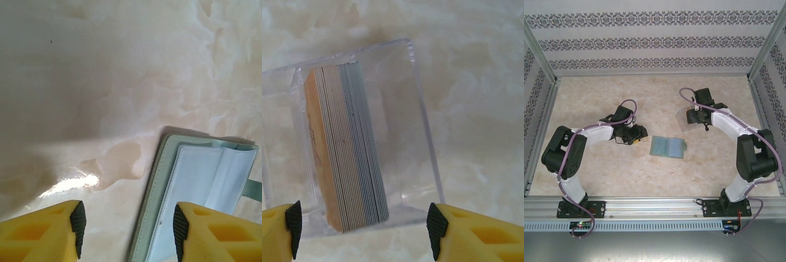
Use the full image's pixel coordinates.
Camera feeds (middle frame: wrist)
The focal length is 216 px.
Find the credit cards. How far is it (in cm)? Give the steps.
Location: (346, 152)
Endpoints: (327, 65), (360, 227)
Apparent span = sqrt((360 - 327)^2 + (227 - 65)^2) = 165 px
Physical span: about 8.3 cm
Depth = focal length * physical span / apparent span = 216 * 8.3 / 165 = 10.9 cm
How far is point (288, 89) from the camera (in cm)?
17.8
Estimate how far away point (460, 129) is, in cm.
18.5
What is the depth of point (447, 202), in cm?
17.9
